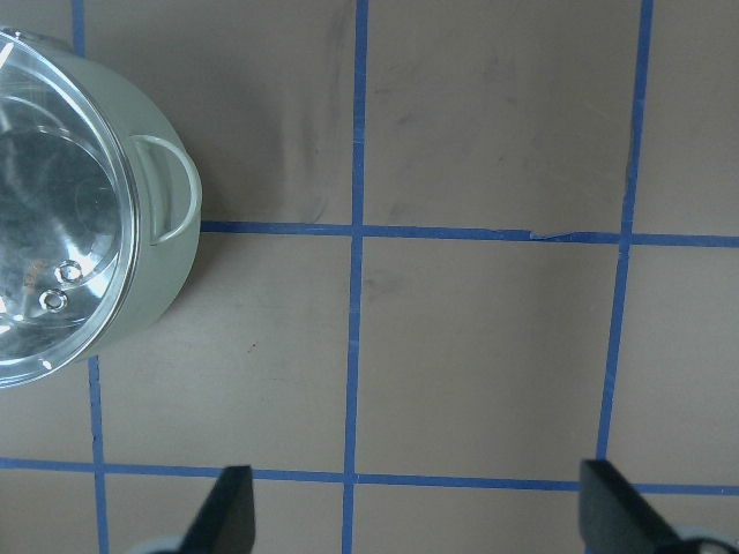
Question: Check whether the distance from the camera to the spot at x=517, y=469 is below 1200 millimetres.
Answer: Yes

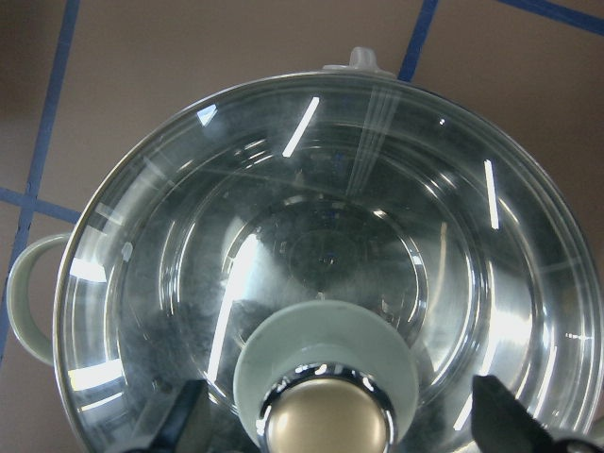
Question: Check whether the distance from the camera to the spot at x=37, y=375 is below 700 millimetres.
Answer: Yes

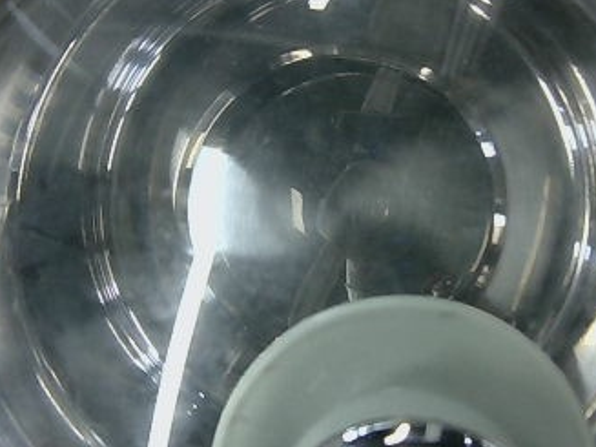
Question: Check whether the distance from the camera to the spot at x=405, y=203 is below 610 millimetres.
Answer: Yes

